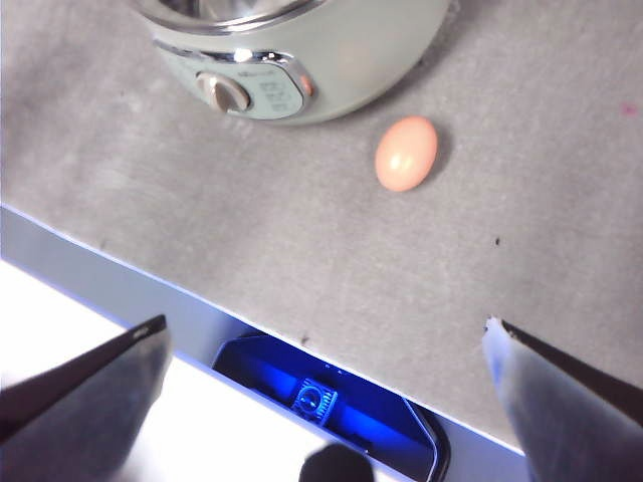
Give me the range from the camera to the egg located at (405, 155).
0.329 meters

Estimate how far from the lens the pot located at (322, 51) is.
0.291 meters

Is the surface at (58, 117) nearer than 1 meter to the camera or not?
yes

